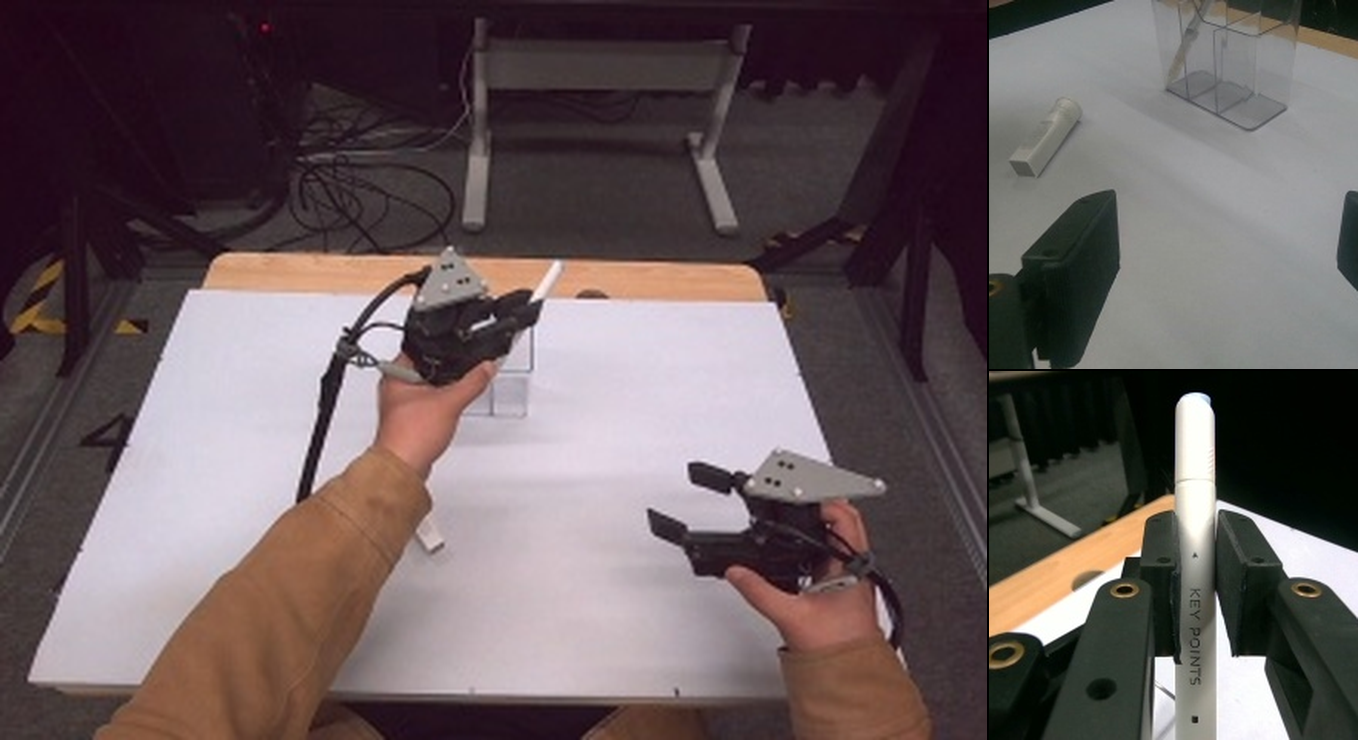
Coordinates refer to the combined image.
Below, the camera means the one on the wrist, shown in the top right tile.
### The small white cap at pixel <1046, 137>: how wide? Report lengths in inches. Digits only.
0.9

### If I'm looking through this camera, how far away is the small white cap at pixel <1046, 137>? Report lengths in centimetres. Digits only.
29.4

